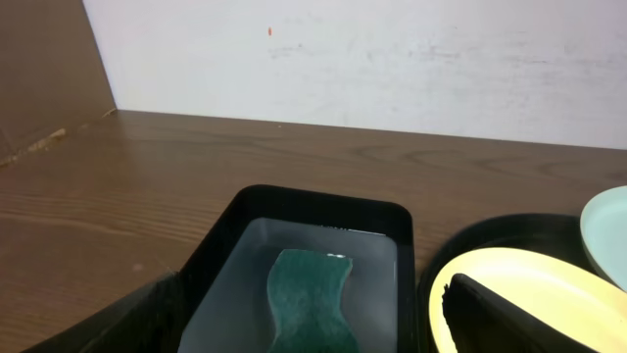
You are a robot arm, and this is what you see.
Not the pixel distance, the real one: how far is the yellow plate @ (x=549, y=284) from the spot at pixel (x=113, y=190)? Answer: 0.511 meters
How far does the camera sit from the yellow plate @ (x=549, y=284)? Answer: 0.290 meters
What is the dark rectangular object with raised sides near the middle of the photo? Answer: A black tray
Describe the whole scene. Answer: A brown wood-grain surface meets a white wall at the back. On it are a black tray holding a dark green cloth-like item and, to the right, a round black item with a pale yellow plate and part of a pale, round-edged dish. Dark gripper fingers reach in from the bottom of the view.
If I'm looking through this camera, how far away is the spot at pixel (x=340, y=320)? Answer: 0.237 meters
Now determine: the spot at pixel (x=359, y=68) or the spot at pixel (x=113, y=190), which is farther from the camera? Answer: the spot at pixel (x=359, y=68)
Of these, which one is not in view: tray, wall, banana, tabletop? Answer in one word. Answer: Banana
